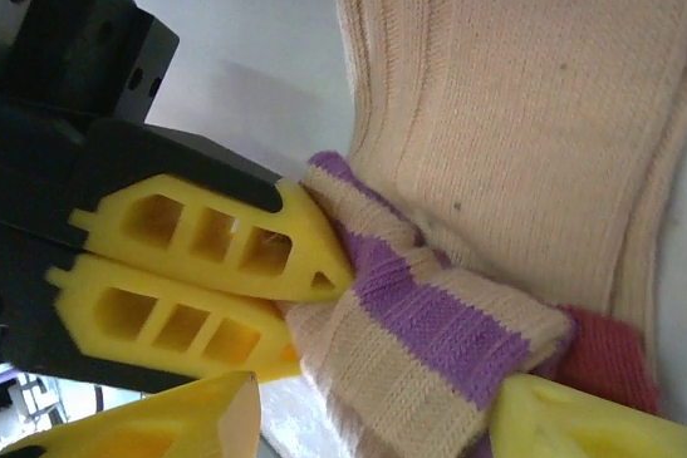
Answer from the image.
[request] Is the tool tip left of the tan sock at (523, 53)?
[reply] Yes
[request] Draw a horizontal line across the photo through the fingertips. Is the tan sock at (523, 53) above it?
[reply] Yes.
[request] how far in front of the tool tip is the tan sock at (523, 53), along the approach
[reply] Roughly 0.037 meters.
